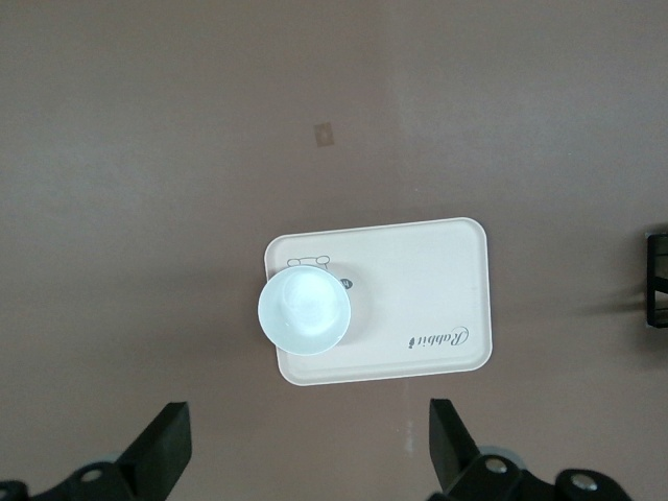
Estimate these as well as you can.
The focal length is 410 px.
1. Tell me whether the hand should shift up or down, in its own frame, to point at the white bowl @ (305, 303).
Down.
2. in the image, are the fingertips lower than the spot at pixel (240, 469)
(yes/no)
No.
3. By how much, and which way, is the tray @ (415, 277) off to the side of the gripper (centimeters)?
Right: 12.0 cm.
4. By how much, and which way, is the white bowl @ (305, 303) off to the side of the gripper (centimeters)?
Left: 3.5 cm.
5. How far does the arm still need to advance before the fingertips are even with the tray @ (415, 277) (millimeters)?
About 403 mm.
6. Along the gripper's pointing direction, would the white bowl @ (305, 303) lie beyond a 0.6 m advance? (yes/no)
No.
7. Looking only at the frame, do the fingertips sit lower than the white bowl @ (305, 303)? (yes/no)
Yes.
